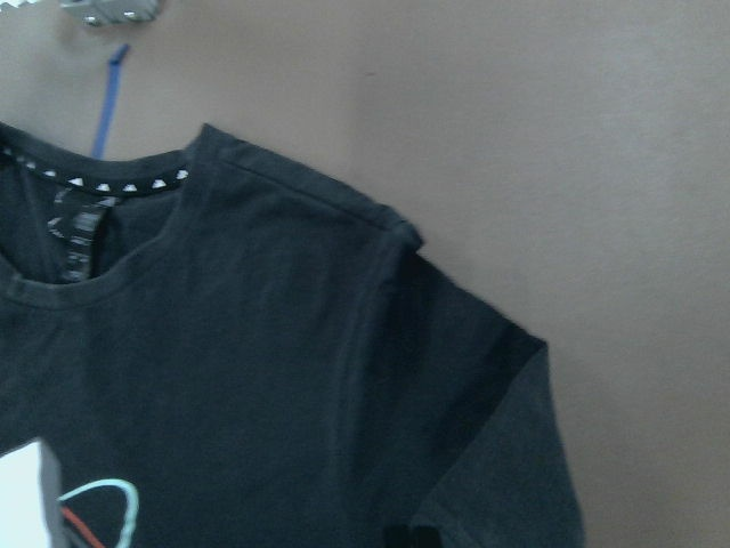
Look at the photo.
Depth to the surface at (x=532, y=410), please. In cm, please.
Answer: 23.4 centimetres
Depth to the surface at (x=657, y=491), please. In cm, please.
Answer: 21.9 centimetres
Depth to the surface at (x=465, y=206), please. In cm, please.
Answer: 27.1 centimetres
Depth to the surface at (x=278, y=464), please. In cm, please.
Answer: 25.1 centimetres
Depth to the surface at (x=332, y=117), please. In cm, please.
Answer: 30.6 centimetres
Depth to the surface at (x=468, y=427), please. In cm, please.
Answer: 24.0 centimetres
